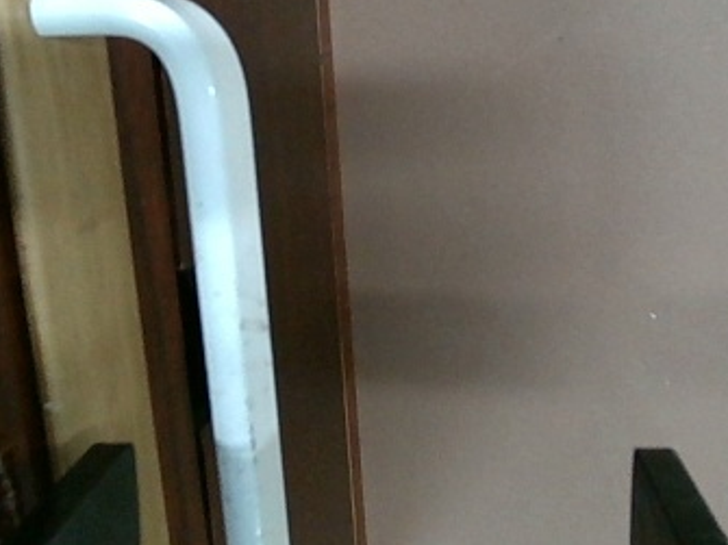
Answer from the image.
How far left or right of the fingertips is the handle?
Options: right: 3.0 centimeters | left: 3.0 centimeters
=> left: 3.0 centimeters
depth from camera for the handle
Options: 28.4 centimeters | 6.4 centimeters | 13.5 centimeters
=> 13.5 centimeters
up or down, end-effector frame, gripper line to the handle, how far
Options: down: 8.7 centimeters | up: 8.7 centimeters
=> up: 8.7 centimeters
